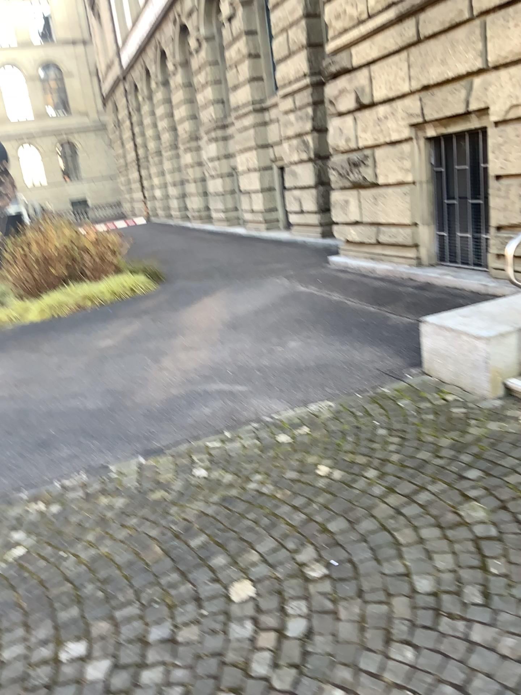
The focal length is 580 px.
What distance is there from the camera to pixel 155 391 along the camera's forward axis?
4.43m

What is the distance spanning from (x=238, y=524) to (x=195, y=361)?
228 centimetres

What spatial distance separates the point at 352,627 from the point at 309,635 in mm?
155

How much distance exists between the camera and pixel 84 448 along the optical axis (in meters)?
3.79

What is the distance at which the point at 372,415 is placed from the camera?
3646 mm

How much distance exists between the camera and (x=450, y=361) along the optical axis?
12.7 ft

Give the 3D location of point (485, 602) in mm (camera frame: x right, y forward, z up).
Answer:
(804, 2049, -933)

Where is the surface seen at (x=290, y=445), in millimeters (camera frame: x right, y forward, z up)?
(184, 3412, -623)

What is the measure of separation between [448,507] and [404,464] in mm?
446

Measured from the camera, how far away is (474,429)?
3.29 m

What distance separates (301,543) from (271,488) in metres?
0.50

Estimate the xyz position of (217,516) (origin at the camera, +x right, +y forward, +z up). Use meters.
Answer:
(-0.21, 2.81, -0.86)

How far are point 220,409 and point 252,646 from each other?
212 centimetres

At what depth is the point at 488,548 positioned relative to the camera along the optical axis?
7.59 ft

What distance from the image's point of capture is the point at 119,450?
12.0 ft

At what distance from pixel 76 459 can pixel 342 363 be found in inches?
81.4

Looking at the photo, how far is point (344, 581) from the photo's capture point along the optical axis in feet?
7.37

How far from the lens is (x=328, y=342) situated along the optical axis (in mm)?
4949
